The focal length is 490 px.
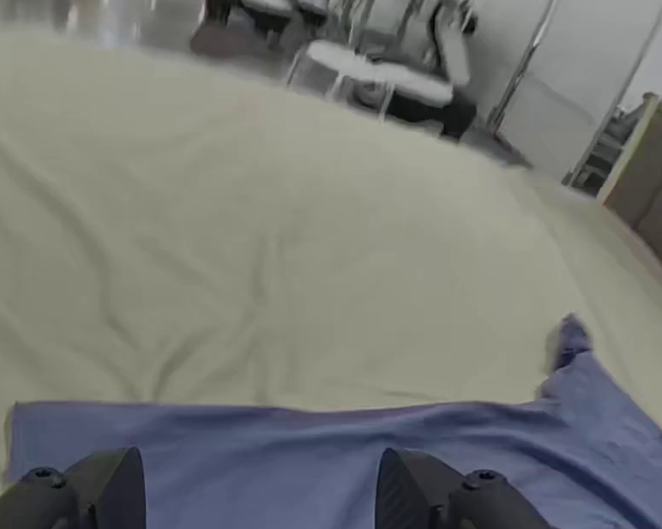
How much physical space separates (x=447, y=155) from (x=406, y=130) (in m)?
0.110

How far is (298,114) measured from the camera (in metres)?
0.844

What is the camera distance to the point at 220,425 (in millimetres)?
286

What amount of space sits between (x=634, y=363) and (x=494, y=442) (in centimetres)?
39.3

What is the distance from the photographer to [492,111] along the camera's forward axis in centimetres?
361.8

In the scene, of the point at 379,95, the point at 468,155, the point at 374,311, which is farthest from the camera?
the point at 379,95

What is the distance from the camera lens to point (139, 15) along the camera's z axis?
3.033m

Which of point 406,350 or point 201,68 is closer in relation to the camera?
point 406,350

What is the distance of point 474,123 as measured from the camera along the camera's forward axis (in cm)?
372.3

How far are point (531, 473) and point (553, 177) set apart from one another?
2.984 meters

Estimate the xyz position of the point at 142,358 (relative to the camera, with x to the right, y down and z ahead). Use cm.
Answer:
(-12.4, 6.4, 30.4)

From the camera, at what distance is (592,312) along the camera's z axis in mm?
696

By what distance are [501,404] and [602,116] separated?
9.364 ft

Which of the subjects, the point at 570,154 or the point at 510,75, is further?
the point at 510,75

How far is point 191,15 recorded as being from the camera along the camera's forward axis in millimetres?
3506

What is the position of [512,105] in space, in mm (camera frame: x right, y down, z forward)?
(1392, -1173, 3413)

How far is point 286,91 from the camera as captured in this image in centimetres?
95.3

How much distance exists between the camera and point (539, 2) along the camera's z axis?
3.192 meters

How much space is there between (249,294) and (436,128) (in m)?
2.509

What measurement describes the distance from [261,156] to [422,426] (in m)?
0.416

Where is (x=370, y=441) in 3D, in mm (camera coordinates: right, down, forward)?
(30, 125, 332)

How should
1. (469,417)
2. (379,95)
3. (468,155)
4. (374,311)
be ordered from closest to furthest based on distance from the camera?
(469,417), (374,311), (468,155), (379,95)

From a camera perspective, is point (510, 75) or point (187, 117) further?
point (510, 75)
